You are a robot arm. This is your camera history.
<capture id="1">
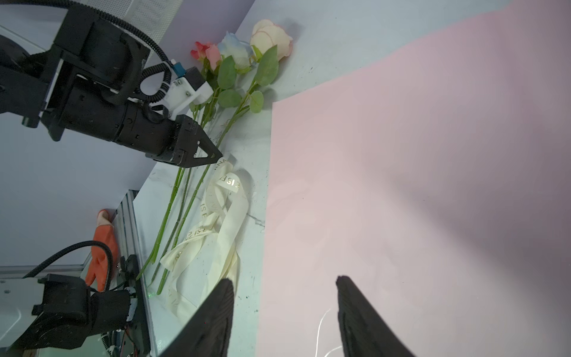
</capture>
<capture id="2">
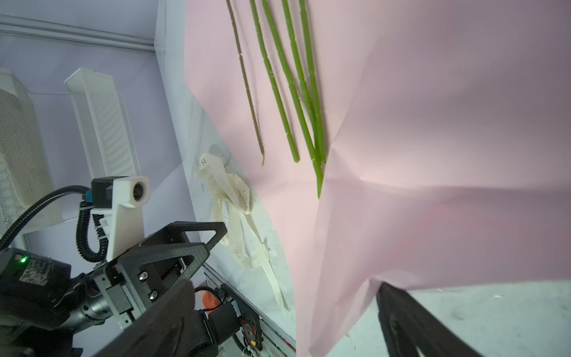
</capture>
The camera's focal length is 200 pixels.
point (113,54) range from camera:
24.8 in
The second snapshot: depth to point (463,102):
4.1 in
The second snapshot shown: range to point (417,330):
2.6 in
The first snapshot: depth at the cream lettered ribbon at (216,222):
12.2 in
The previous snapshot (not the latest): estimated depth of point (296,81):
12.7 in
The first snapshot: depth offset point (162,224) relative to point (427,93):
7.6 in
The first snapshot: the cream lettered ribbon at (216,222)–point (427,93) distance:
12.2 in
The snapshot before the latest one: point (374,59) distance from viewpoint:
9.9 in
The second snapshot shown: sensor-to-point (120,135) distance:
20.7 in
